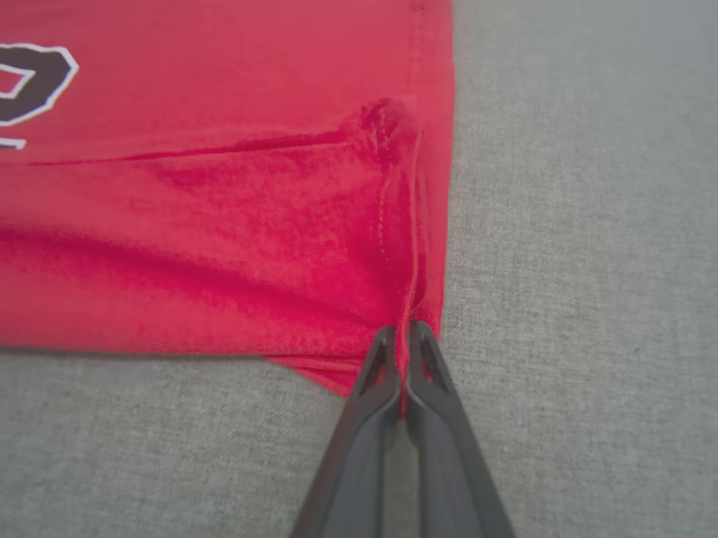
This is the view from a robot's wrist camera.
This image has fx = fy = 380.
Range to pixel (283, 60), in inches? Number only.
6.0
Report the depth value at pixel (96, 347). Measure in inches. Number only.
4.1
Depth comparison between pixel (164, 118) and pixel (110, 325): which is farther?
pixel (164, 118)
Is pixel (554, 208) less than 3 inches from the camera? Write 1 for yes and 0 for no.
0
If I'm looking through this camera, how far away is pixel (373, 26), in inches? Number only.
6.3
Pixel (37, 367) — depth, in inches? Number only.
4.1
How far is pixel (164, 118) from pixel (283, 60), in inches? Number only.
1.9
